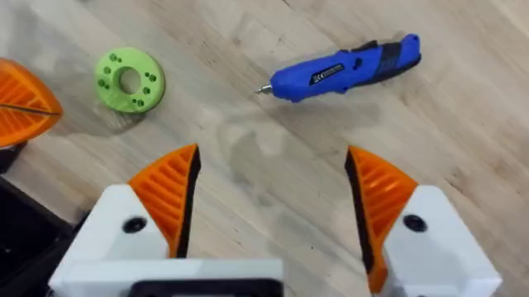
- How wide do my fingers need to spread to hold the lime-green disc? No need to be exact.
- Around 92 mm, I'd say.
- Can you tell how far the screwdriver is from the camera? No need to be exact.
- Somewhere near 395 mm.
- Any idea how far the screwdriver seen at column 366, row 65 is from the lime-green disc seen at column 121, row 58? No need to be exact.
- My estimate is 326 mm.
